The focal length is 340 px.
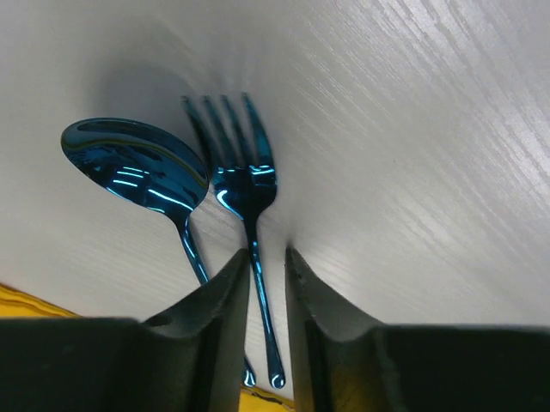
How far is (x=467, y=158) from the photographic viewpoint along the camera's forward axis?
11.6cm

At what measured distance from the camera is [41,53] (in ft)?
0.313

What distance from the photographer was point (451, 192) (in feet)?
0.411

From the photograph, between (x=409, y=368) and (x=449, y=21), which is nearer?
(x=409, y=368)

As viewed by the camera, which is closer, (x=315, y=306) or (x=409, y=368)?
(x=409, y=368)

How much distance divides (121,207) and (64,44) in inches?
2.33

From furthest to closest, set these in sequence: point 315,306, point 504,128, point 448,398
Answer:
1. point 504,128
2. point 315,306
3. point 448,398

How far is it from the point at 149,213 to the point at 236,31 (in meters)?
0.076

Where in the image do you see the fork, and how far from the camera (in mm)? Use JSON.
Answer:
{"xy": [247, 184], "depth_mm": 122}

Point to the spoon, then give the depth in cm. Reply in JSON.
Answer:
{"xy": [133, 163], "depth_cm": 9.6}

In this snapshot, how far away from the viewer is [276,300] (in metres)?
0.168

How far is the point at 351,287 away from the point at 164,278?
89mm

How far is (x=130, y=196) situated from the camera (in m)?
0.106

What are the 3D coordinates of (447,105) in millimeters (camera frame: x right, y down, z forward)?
(54, -32, 104)

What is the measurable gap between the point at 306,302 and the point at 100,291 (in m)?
0.123

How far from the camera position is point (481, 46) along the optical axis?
0.093 m

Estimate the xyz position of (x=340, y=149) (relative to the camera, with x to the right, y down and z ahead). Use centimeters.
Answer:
(2.2, -2.0, 11.4)

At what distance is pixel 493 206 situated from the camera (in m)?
0.129

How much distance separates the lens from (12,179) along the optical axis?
0.123m
